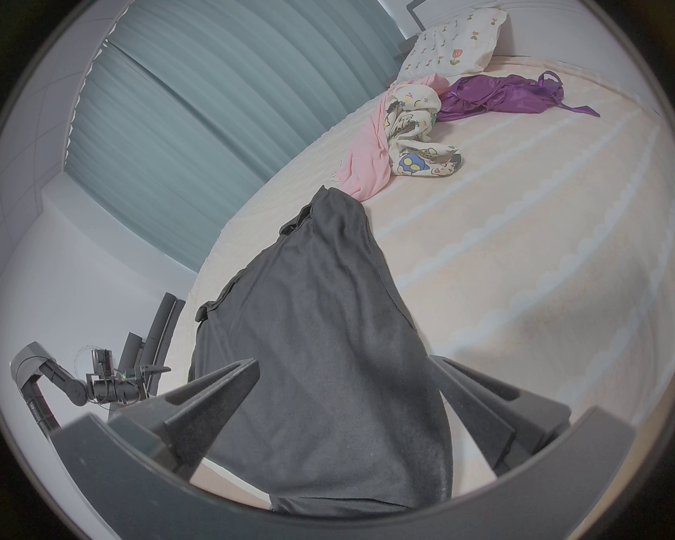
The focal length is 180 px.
hey which is further back, pixel (348, 132) or pixel (230, 342)
Answer: pixel (348, 132)
From the camera's point of view, is pixel (420, 361) more than 3 inches away?
Answer: Yes.
Kindly provide the distance between pixel (230, 342) and pixel (348, 132). (in inches) Number only.
Answer: 31.6
Guess how far pixel (241, 262) is from the lens. (in inches) Number only.
Answer: 20.9
Depth-wise, which is further back, pixel (353, 313) or pixel (303, 191)?
Answer: pixel (303, 191)
Please compute the straight-line distance between pixel (303, 191) and pixel (353, 313). (in inches) Number only.
Answer: 17.5
Let me check the distance from pixel (420, 361) to pixel (241, 262). (in inches) Number only.
Answer: 21.8
Camera-to-pixel (229, 378) range, in inches? Number only.
Answer: 2.5
